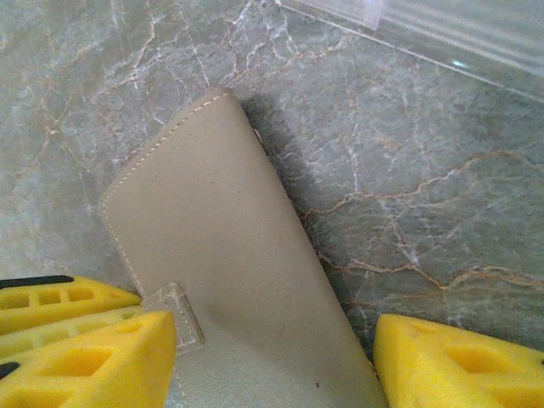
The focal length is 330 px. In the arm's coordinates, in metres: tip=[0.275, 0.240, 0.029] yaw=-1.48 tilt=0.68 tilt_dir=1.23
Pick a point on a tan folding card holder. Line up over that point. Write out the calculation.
Tan folding card holder: at (206, 231)
Spot straight below the gripper: (276, 326)
Error right in the image ≈ -0.021 m
Error up in the image ≈ 0.025 m
Image right, in the arm's axes = (cos(yaw), sin(yaw)) = (cos(-1.48), sin(-1.48)) = (0.091, -0.996)
Image up, in the arm's axes = (-sin(yaw), cos(yaw)) = (0.996, 0.091)
Move = error right × image right + error up × image up = -0.021 × (0.091, -0.996) + 0.025 × (0.996, 0.091) = (0.023, 0.023) m
Target = tip + move = (0.275, 0.240) + (0.023, 0.023) = (0.298, 0.263) m
Distance to move = √(0.023² + 0.023²) = 0.033 m
Lined up to begin with (within 0.02 m)? 0.033 ≥ 0.02, so no
